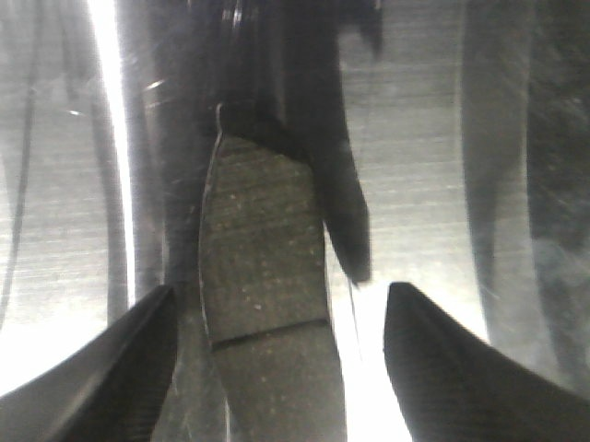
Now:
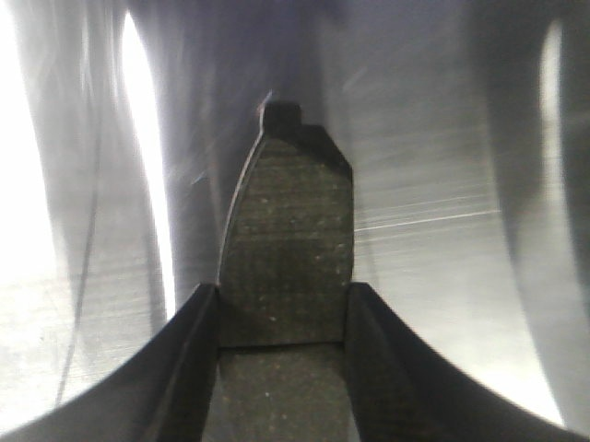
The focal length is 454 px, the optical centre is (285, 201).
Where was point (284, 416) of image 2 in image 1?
moved
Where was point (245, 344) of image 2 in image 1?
moved
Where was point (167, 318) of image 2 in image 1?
[95, 293]
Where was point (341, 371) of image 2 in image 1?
moved
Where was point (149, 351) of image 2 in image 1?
on the gripper
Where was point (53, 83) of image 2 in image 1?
out of view
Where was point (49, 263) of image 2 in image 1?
out of view
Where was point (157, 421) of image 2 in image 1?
on the gripper
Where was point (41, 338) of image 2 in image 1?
out of view
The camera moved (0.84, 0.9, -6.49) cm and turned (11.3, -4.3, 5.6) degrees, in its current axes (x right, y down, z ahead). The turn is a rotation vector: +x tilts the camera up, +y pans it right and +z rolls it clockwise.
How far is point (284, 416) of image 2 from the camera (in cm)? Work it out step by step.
Match in image 1: it moved, so can't triangulate
Depth by eye: about 11.8 cm
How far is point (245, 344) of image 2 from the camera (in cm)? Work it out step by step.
Match in image 1: it moved, so can't triangulate
Depth by eye: about 11.4 cm
